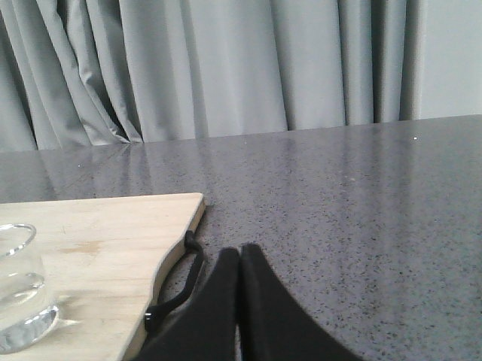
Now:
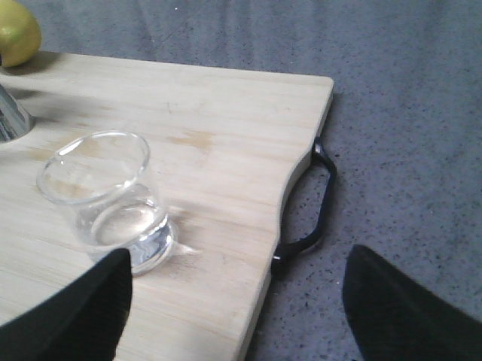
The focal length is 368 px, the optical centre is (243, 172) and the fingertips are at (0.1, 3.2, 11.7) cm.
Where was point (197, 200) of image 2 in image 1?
[83, 287]
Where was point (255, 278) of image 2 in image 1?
[128, 328]
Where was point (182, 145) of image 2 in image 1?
[73, 253]
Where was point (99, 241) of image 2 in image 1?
out of view
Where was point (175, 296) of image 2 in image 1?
[56, 355]
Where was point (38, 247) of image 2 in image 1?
out of view
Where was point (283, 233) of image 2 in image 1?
[159, 301]
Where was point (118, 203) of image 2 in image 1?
[8, 290]
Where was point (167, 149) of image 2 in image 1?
[59, 257]
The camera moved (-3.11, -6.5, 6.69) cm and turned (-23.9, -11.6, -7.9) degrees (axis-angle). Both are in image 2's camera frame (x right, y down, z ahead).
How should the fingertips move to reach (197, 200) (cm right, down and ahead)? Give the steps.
Match in image 1: (83, 287)
Lens distortion: small
Without the rotation = (83, 287) rotated by (23.9, 11.6, 7.9) degrees = (167, 112)
Parallax in y = 112 - 200 = -88 px
Pixels from centre = 112 - 172 = -60 px
Depth = (focal length * move down - pixels from centre * move ahead) / parallax = (368 * (-6.5) - (-60) * 6.69) / (-88) = (-2392 - (-401.4)) / (-88) = -1990.6 / (-88) = 22.6 cm
Right of the camera = (x - centre x) * depth / focal length = (197 - 243) * 22.6 / 368 = -2.8 cm
Down from the camera = (y - centre y) * depth / focal length = (200 - 172) * 22.6 / 368 = 1.7 cm
Offset = (right, down, depth) - fingertips = (-2.8, 1.7, 22.6) - (0.1, 3.2, 11.7) = (-2.9, -1.5, 10.9) cm
If I closed now, would that point be between the fingertips? no
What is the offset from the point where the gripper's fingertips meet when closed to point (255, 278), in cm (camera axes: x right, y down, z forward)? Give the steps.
Match in image 1: (128, 328)
Lens distortion: small
Without the rotation = (128, 328) rotated by (23.9, 11.6, 7.9) degrees = (204, 153)
Parallax in y = 153 - 278 = -125 px
Pixels from centre = 153 - 172 = -19 px
Depth = (focal length * move down - pixels from centre * move ahead) / parallax = (368 * (-6.5) - (-19) * 6.69) / (-125) = (-2392 - (-127.11)) / (-125) = -2264.89 / (-125) = 18.1 cm
Right of the camera = (x - centre x) * depth / focal length = (255 - 243) * 18.1 / 368 = 0.6 cm
Down from the camera = (y - centre y) * depth / focal length = (278 - 172) * 18.1 / 368 = 5.2 cm
Offset = (right, down, depth) - fingertips = (0.6, 5.2, 18.1) - (0.1, 3.2, 11.7) = (0.5, 2.0, 6.4) cm
If I closed now, would that point be between the fingertips? no
